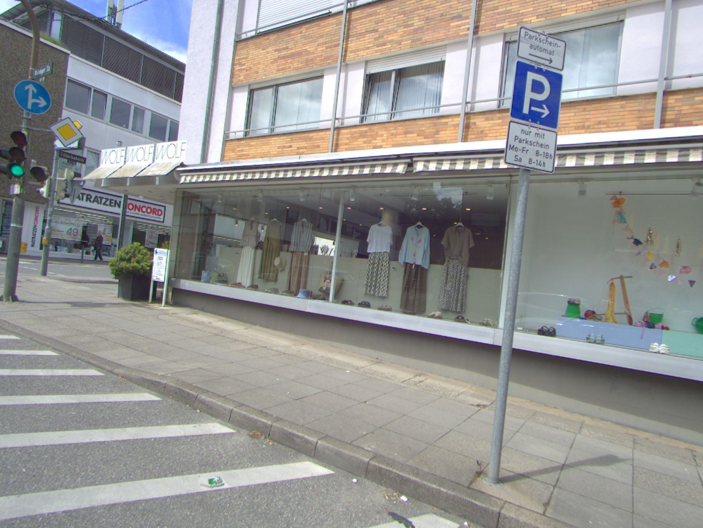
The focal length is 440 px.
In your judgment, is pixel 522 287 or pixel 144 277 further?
pixel 144 277

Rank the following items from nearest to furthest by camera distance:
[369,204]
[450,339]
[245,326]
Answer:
[450,339], [245,326], [369,204]

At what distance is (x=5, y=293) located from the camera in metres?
9.97

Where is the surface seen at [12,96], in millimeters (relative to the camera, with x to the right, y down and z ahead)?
(-6005, -2857, 8236)

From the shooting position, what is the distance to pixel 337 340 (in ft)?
24.5

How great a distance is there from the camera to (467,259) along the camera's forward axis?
683 centimetres

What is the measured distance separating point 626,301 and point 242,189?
23.5 feet

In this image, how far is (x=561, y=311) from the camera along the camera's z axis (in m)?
6.40

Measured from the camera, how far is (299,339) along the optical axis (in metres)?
7.86

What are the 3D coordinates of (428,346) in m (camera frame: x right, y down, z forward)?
(1.14, 1.17, 6.46)

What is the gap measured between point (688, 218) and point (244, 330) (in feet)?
23.3

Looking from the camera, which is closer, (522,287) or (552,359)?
(552,359)

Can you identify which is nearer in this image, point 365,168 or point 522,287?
point 522,287

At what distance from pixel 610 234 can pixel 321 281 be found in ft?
16.1

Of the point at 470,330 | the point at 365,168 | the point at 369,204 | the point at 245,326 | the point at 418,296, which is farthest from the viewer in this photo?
the point at 369,204

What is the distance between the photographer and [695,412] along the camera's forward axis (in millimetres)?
4556

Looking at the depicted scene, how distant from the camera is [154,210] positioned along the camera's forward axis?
2962cm

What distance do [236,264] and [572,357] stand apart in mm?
7287

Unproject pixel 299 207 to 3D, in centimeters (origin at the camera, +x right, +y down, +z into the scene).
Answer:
(-124, -130, 1070)

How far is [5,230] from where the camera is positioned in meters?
24.2

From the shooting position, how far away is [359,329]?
7.26 meters

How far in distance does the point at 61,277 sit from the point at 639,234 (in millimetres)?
16209

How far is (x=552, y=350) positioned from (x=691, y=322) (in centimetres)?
198
